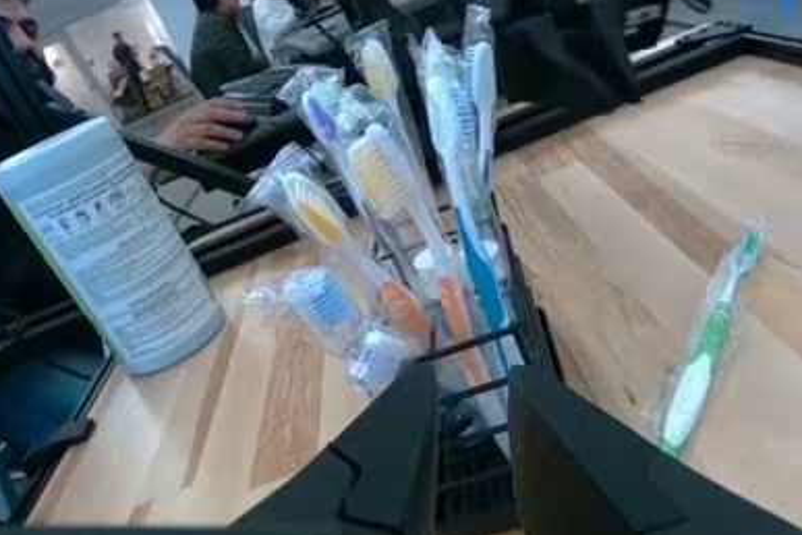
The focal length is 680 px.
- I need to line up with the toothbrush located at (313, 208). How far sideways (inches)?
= left 1.7
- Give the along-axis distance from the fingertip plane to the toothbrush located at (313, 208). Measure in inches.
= 5.1
